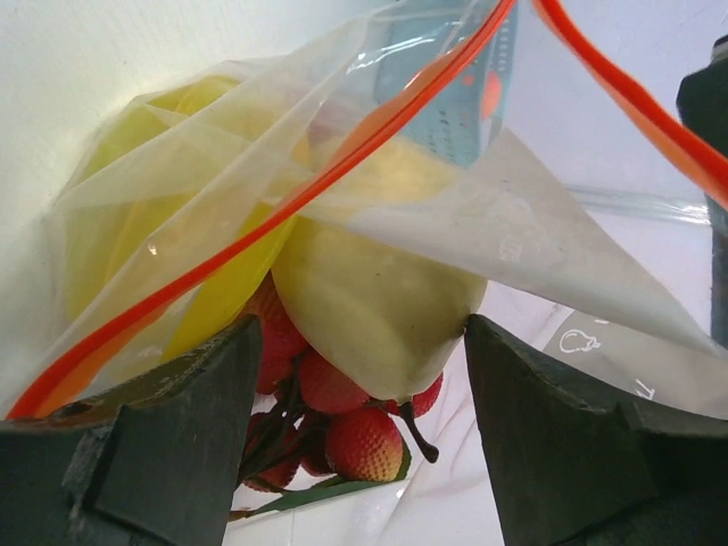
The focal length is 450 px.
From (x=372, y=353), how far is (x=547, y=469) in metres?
0.067

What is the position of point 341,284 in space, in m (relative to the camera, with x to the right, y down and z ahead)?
(-0.008, 0.004, 0.138)

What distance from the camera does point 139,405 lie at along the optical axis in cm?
7.5

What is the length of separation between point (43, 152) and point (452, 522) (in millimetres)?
591

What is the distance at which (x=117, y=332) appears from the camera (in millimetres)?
113

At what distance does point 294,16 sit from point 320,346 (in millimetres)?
163

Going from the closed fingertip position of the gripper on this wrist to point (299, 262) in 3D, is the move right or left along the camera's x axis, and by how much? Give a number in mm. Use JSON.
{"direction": "left", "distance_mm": 20}

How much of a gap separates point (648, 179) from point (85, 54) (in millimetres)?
854

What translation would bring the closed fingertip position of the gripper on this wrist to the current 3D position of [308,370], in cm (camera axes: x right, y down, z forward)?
(-2.1, 2.1, 2.3)

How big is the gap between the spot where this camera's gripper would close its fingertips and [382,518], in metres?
0.521

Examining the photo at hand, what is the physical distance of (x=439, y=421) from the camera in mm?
624

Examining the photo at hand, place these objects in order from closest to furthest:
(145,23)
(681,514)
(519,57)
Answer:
(681,514) < (145,23) < (519,57)

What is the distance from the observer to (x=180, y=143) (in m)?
0.131

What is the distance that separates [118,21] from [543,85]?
2.290 feet

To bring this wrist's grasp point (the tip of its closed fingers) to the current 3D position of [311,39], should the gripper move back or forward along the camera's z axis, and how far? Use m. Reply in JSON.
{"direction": "forward", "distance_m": 0.083}

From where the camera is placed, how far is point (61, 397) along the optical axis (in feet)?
0.371

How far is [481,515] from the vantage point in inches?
21.84

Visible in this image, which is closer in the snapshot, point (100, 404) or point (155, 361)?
point (100, 404)

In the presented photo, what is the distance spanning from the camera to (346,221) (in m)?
0.131

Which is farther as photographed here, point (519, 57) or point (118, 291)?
point (519, 57)

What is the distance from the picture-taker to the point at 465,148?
1.228 ft

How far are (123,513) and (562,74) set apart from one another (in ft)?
2.509

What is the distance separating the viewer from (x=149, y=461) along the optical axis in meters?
0.071

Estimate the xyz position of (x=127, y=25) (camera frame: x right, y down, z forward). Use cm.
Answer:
(-7.1, -7.3, 13.0)

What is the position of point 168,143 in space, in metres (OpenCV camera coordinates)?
(-0.059, -0.038, 0.130)

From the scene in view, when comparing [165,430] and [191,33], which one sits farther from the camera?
[191,33]

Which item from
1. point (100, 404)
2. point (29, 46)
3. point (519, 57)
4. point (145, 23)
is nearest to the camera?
point (100, 404)
